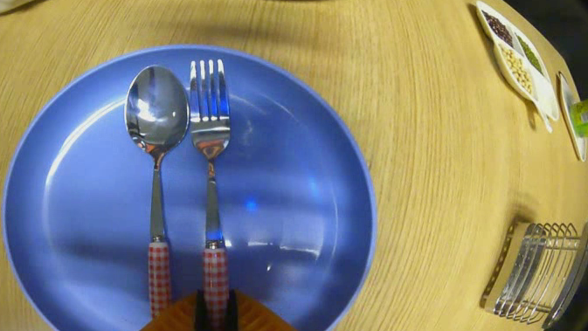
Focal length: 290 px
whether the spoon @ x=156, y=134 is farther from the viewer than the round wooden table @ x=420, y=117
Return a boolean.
false

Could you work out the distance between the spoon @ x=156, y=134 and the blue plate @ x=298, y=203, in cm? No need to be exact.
Just about 9 cm.

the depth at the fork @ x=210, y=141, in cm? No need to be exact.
Looks like 15 cm.

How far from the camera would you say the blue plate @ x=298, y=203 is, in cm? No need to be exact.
Looks like 16 cm.

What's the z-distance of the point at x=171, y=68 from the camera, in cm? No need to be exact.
Its depth is about 14 cm.

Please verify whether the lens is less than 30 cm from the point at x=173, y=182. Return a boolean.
true

